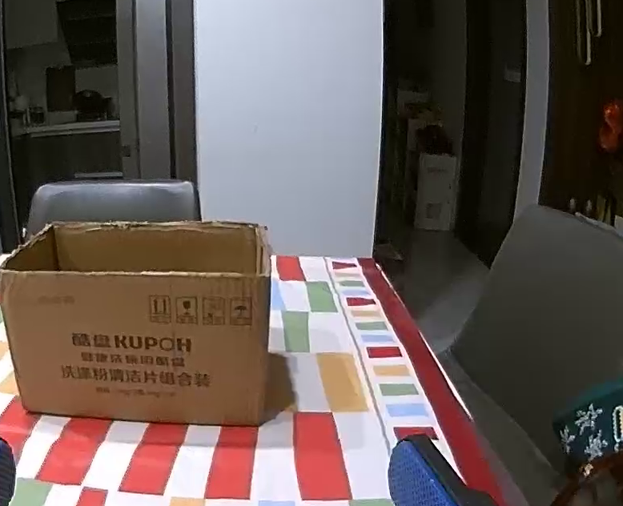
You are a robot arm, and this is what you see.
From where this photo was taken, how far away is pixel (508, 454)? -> about 0.75 meters
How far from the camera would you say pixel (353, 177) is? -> about 1.62 meters
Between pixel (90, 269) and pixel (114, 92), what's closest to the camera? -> pixel (90, 269)
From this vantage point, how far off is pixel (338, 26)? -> about 1.45 meters
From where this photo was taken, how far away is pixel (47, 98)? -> about 3.45 meters
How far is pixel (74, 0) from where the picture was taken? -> about 3.10 meters
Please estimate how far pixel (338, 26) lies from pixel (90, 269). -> about 1.25 meters
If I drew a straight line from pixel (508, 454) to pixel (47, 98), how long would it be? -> about 3.98 meters
